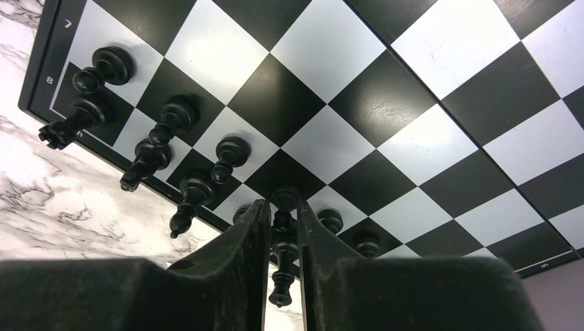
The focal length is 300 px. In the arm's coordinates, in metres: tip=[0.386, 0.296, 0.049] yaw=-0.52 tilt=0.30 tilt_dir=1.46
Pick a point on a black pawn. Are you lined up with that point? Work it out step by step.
Black pawn: at (112, 70)
Where the gripper would land: (285, 193)
Gap right in the image ≈ -0.069 m
Gap up in the image ≈ 0.066 m
Image right, in the arm's axes = (cos(yaw), sin(yaw)) = (cos(-0.52), sin(-0.52)) = (0.868, -0.497)
Image up, in the arm's axes = (-sin(yaw), cos(yaw)) = (0.497, 0.868)
Move = gap right · image right + gap up · image up = -0.069 · (0.868, -0.497) + 0.066 · (0.497, 0.868) = (-0.027, 0.092) m
New position = tip + move = (0.386, 0.296) + (-0.027, 0.092) = (0.359, 0.388) m
Distance to move = √((-0.027)² + 0.092²) = 0.096 m
Lined up (within 0.02 m)? 0.096 ≥ 0.02, so no
